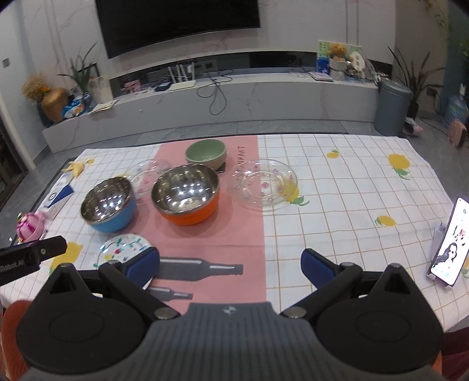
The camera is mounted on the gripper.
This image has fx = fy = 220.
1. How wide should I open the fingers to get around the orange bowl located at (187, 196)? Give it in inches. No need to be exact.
~5 in.
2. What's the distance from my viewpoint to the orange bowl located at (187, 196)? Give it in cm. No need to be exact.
~43 cm.
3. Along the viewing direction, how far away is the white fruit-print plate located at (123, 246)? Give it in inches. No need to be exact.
~15 in.
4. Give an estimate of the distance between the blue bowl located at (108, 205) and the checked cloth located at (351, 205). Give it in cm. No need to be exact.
~52 cm.
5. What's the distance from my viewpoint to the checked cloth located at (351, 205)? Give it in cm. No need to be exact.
~40 cm.
